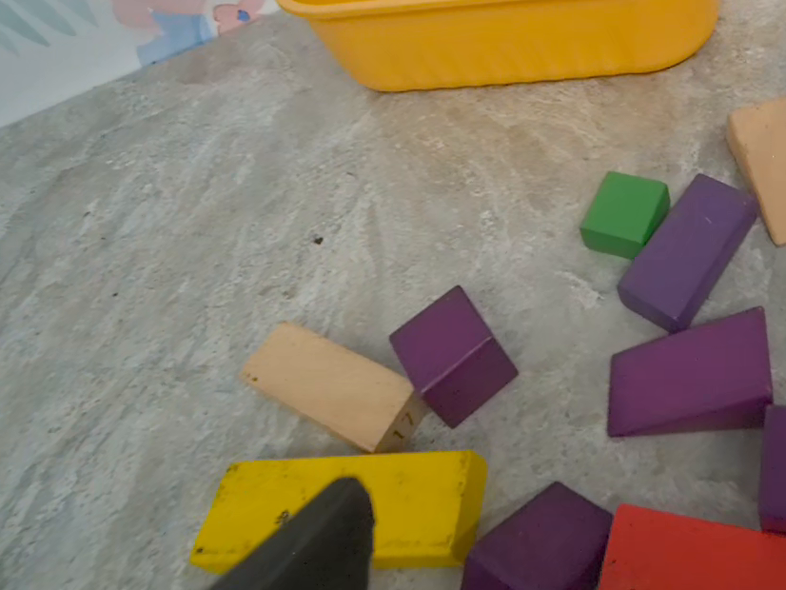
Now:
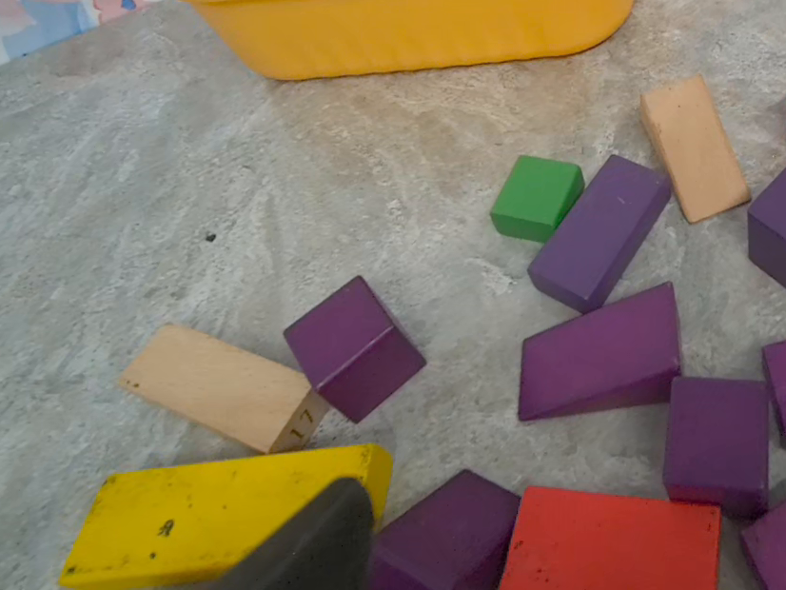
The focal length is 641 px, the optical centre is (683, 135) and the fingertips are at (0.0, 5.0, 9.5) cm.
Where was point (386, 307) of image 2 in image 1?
[482, 316]
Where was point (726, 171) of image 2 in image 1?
out of view
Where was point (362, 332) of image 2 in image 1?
[462, 341]
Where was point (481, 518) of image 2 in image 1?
[576, 532]
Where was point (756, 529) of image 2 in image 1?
out of view
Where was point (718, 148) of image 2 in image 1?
out of view
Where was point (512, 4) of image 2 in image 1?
[601, 22]
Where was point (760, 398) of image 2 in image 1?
out of view
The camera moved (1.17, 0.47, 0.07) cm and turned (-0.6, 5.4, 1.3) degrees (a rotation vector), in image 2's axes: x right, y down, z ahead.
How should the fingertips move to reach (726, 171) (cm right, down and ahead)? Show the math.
Same point in image 1: out of view, so can't triangulate
Depth by eye ≈ 26.9 cm
Right of the camera = (x − centre x) × depth ÷ focal length = (726 − 683) × 26.9 ÷ 641 = 1.8 cm
Down from the camera = (y − centre y) × depth ÷ focal length = (171 − 135) × 26.9 ÷ 641 = 1.5 cm
Offset = (right, down, depth) − fingertips = (1.8, 1.5, 26.9) − (0.0, 5.0, 9.5) = (1.8, -3.5, 17.4) cm
Would closing now pinch that exact spot? no
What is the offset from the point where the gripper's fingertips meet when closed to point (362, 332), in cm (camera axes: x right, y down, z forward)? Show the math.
Same point in image 1: (462, 341)
Lens distortion: small
Corrected for the turn = (462, 341) rotated by (0.6, -5.4, -1.3) degrees = (398, 347)
Parallax in x = 398 − 362 = 36 px
Pixels from centre = 398 − 683 = -285 px
Depth = (focal length × move right − pixels from centre × move ahead) ÷ parallax = (641 × 1.17 − (-285) × 0.07) ÷ 36 = (749.97 − (-19.95)) ÷ 36 = 769.92 ÷ 36 = 21.4 cm
Right of the camera ≈ -10.7 cm
Down from the camera ≈ 6.1 cm
Offset = (right, down, depth) − fingertips = (-10.7, 6.1, 21.4) − (0.0, 5.0, 9.5) = (-10.7, 1.1, 11.9) cm
Would closing now pinch that exact spot? no
